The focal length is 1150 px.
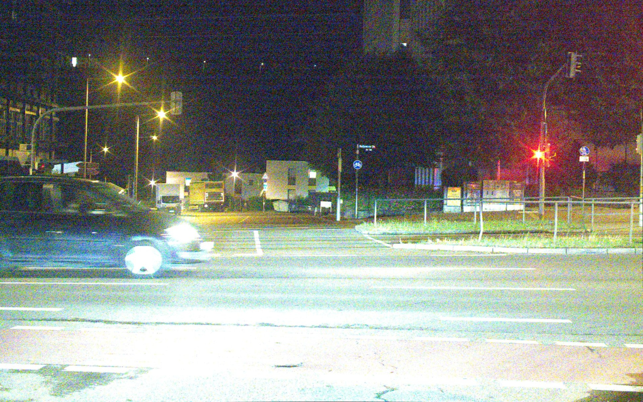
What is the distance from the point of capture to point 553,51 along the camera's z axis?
5143 centimetres

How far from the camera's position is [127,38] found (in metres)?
31.3

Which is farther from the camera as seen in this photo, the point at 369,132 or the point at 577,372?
the point at 369,132

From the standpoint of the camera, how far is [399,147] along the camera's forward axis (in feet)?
191

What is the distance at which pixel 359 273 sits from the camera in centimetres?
1937

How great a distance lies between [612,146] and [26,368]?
2198 inches

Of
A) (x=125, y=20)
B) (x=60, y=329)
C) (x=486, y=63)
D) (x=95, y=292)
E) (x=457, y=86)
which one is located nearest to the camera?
(x=60, y=329)

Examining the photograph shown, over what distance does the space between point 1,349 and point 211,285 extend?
7.01 m

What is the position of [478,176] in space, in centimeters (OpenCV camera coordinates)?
(849, -108, 6115)

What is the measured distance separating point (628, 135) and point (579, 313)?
43.1 metres

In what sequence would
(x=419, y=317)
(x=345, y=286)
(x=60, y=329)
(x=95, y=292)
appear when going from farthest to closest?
(x=345, y=286)
(x=95, y=292)
(x=419, y=317)
(x=60, y=329)

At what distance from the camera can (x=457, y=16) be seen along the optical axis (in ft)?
179

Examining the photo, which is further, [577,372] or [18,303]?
[18,303]

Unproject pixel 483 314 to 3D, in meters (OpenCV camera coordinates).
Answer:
(2.02, 1.44, 14.13)

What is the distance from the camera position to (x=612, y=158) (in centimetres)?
6204

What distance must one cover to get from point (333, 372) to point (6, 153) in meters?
61.1

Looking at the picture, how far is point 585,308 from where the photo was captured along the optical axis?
584 inches

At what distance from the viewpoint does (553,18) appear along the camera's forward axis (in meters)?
55.9

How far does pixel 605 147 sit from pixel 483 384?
5504cm

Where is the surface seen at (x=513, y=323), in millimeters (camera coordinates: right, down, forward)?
(2257, 1453, 13319)

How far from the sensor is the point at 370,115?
192 feet

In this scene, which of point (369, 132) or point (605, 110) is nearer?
point (605, 110)

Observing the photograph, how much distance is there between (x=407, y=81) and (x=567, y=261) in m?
38.1
